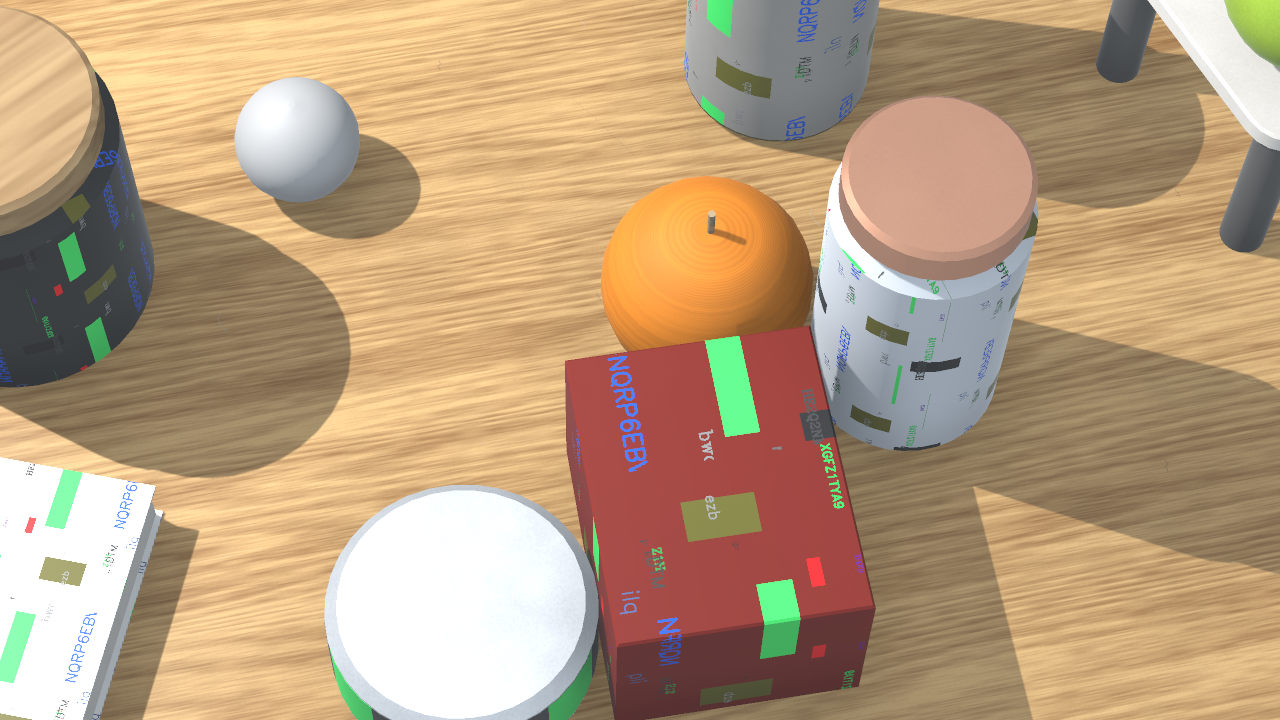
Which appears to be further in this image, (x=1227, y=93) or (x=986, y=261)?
(x=1227, y=93)

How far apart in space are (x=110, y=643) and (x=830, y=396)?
24.5 centimetres

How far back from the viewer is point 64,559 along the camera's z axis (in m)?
0.883

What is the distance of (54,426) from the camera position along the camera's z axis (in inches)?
36.51

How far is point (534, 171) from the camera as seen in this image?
38.56 inches

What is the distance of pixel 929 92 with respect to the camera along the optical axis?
998 millimetres

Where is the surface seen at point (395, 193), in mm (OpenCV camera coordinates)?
(-85, -58, 974)

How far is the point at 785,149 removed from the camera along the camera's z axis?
98.5 centimetres

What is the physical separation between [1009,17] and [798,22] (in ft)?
0.414

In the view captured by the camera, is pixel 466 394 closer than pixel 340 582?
No

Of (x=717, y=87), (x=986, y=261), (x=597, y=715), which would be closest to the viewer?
(x=986, y=261)

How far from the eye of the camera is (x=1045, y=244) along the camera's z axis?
0.968m

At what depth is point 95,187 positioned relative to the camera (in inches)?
34.23

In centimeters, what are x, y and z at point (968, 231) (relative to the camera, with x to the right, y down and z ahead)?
(9.7, -3.8, 82.3)

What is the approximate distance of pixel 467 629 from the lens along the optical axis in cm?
85.6

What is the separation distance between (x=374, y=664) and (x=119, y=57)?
0.894 ft

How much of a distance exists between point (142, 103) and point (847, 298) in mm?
284
